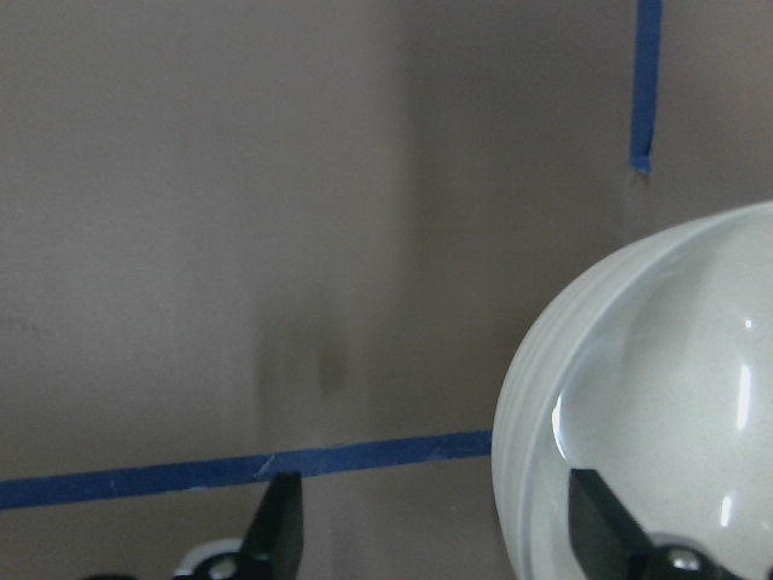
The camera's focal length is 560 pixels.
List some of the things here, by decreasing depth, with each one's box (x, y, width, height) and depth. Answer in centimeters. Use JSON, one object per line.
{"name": "white bowl", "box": [493, 203, 280, 377], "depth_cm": 20.8}
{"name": "blue tape strip", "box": [630, 0, 33, 175], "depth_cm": 19.6}
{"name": "blue tape strip", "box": [0, 431, 492, 79], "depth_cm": 18.1}

